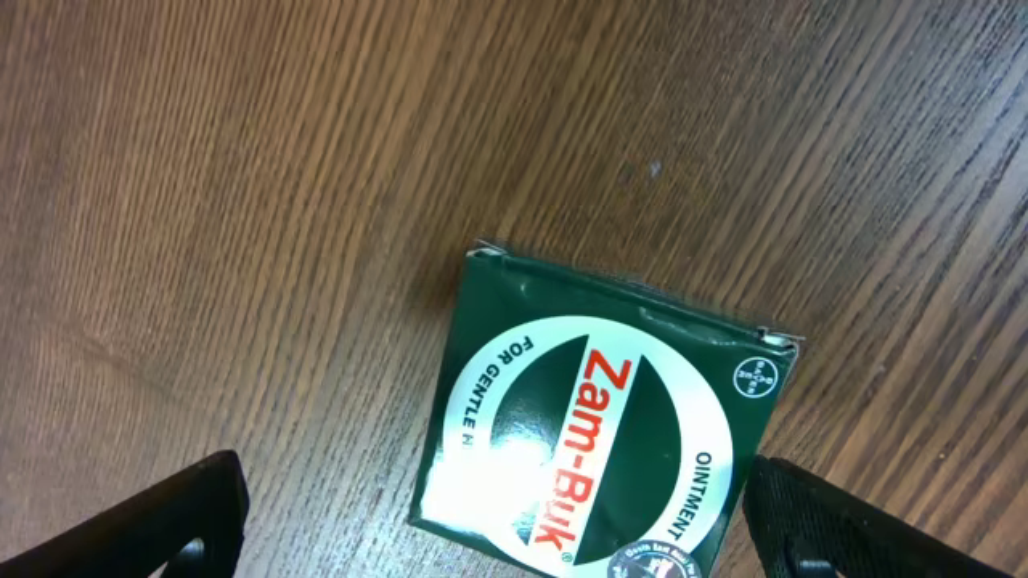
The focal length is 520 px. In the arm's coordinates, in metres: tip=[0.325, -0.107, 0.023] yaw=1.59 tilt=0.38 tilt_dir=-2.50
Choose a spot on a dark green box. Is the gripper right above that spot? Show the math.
Dark green box: at (607, 392)
Spot straight below the gripper: (518, 457)
Gap right in the picture ≈ 0.017 m
Gap up in the picture ≈ 0.015 m
Picture right, in the arm's axes = (cos(yaw), sin(yaw)) = (cos(1.59), sin(1.59)) = (-0.019, 1.000)
Picture up, in the arm's axes = (-sin(yaw), cos(yaw)) = (-1.000, -0.019)
Move = gap right · picture right + gap up · picture up = 0.017 · (-0.019, 1.000) + 0.015 · (-1.000, -0.019) = (-0.015, 0.017) m
Target = tip + move = (0.325, -0.107) + (-0.015, 0.017) = (0.310, -0.090) m
Length of the move = √((-0.015)² + 0.017²) = 0.023 m
Lined up (within 0.02 m)? 0.023 ≥ 0.02, so no
